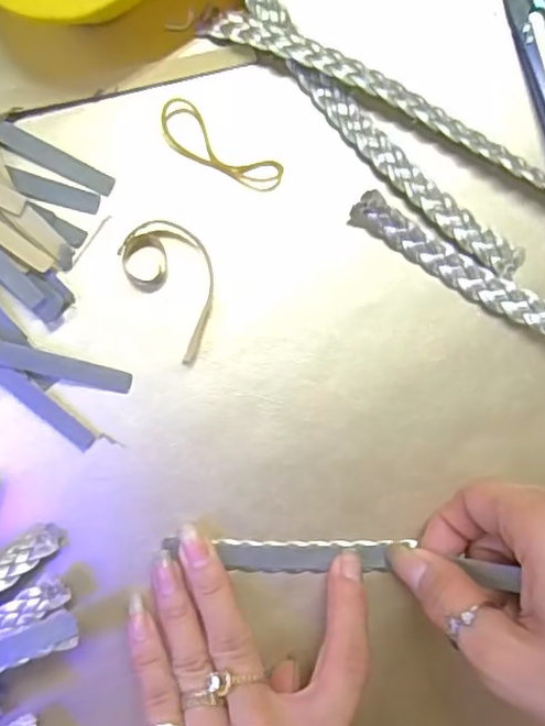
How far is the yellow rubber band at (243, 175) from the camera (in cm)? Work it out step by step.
Opposite edges: (161, 109), (276, 188)
Actual size ≈ 5.7 cm
Size in pixels = √((276 - 161)² + (188 - 109)²) = 140 px
Focal length ≈ 680 px
Distance = focal length × actual size / size in pixels = 680 × 5.7 / 140 = 27.7 cm
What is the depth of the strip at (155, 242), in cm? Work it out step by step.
Opposite edges: (123, 239), (199, 354)
Actual size ≈ 5.7 cm
Size in pixels = √((199 - 123)² + (354 - 239)²) = 138 px
Distance = focal length × actual size / size in pixels = 680 × 5.7 / 138 = 28.1 cm
